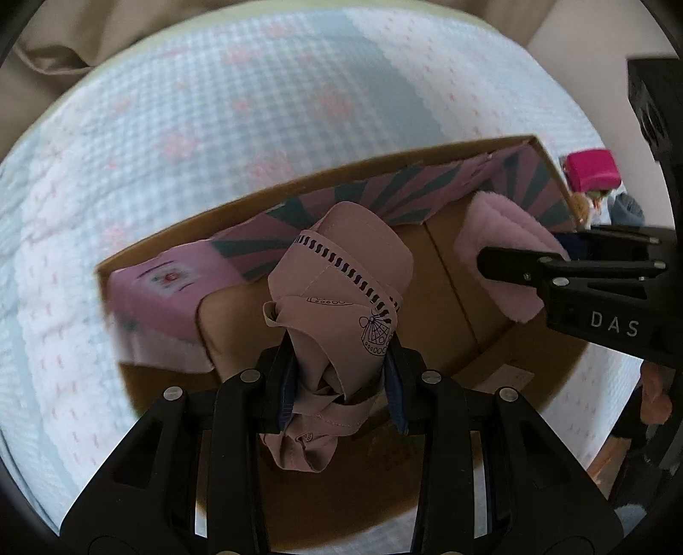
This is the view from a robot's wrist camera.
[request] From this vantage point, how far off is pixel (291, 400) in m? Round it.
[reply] ~0.09m
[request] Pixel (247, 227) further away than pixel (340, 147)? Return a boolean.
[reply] False
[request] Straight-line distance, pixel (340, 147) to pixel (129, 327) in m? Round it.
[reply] ~0.23m
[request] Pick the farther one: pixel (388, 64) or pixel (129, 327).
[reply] Pixel (388, 64)
